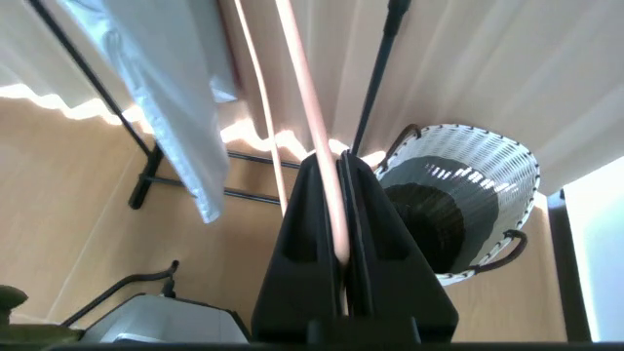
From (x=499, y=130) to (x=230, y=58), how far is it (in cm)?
85.0

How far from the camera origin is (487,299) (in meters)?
1.03

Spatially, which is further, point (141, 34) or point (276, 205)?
point (276, 205)

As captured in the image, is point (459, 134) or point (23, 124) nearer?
point (459, 134)

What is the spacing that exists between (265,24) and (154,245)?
2.598 ft

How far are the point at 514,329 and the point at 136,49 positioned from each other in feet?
4.09

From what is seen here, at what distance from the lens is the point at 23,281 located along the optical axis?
1006mm

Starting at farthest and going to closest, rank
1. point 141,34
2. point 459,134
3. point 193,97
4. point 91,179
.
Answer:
1. point 91,179
2. point 459,134
3. point 193,97
4. point 141,34

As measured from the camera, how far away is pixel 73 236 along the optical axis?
1.07m

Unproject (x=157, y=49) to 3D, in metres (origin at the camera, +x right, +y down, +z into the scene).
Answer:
(-0.226, -0.187, 0.461)

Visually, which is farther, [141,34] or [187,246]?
[187,246]

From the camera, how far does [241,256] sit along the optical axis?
106.1cm

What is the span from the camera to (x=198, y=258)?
1.05m

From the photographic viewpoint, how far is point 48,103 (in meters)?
1.23

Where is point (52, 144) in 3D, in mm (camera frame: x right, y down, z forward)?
(-992, -121, 1194)

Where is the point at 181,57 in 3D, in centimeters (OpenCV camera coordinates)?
(-22.4, -20.6, 54.3)

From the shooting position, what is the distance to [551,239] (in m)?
1.11

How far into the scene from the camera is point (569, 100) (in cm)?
83.2

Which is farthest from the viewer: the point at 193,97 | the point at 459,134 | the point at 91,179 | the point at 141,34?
the point at 91,179

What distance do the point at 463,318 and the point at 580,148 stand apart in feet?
2.13

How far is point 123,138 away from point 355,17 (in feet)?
3.22

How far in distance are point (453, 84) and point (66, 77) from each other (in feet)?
4.21

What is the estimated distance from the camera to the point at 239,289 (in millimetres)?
1022
